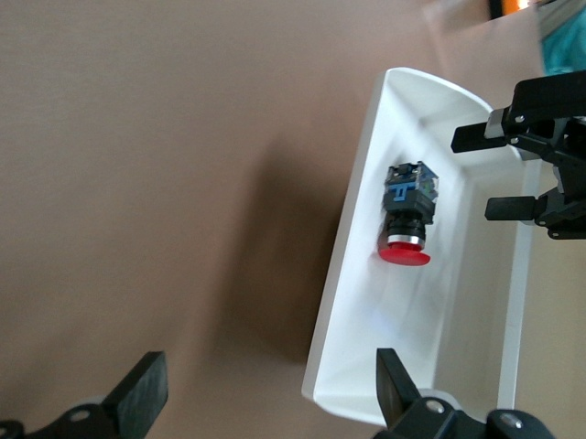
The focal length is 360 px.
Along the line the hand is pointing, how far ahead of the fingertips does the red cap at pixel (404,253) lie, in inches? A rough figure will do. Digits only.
5
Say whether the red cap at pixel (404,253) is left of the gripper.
Nope
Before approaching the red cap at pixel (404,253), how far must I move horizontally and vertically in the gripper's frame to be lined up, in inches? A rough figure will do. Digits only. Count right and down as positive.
(4, -1)
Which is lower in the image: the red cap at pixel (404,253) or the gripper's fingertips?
The gripper's fingertips
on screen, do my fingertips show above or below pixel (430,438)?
Above
